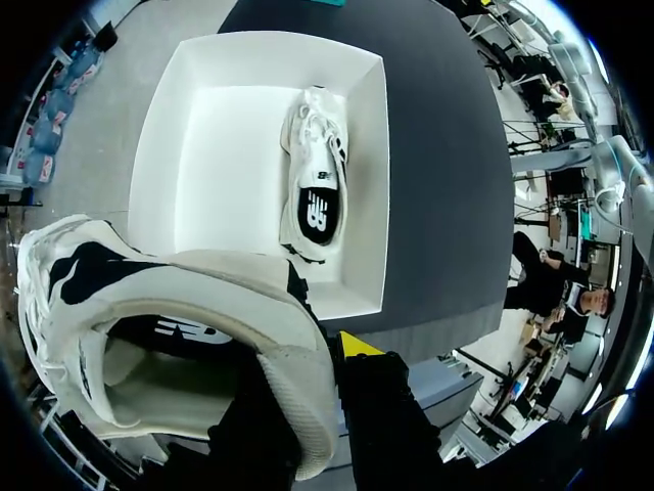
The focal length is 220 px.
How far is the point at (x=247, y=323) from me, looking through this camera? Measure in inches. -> 3
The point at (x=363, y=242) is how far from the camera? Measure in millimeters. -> 306
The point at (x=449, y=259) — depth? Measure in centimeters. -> 47
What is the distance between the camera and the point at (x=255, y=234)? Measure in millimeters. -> 339
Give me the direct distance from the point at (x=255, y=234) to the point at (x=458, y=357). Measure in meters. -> 2.00
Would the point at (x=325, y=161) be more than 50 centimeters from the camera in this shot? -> nope
